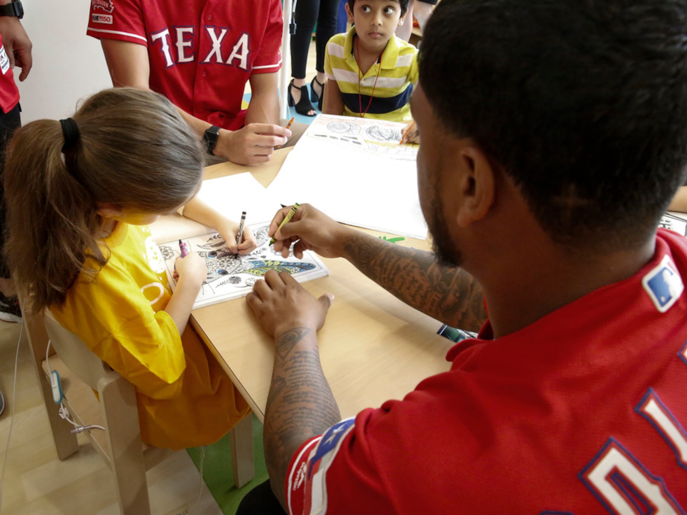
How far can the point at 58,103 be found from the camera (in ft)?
8.29

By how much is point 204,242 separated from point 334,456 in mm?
662

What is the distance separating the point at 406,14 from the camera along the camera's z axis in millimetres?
2183

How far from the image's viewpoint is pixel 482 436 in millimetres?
460

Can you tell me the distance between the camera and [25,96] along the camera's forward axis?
2403 millimetres

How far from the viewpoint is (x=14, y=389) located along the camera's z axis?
1621 millimetres

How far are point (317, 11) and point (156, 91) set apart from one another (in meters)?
2.05

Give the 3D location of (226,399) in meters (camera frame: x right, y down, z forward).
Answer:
(-0.25, 0.31, 1.09)

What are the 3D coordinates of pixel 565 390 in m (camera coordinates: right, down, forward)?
(0.19, 0.11, 0.44)

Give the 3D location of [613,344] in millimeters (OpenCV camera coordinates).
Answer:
(238, 77, 444)

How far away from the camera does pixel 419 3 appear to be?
3039mm

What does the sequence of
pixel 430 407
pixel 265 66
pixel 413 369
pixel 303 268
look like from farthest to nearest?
1. pixel 265 66
2. pixel 303 268
3. pixel 413 369
4. pixel 430 407

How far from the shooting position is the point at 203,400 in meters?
1.06

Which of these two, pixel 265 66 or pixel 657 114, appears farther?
pixel 265 66

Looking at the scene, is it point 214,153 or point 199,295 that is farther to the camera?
point 214,153

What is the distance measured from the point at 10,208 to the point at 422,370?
29.4 inches

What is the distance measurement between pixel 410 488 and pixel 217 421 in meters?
0.72

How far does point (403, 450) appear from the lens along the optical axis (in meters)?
0.49

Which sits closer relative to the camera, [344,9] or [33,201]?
[33,201]

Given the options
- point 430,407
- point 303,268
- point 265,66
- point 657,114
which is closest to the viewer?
point 657,114

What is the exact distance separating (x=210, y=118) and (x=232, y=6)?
1.19 ft

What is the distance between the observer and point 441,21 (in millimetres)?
490

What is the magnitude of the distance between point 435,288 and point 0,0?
1.71m
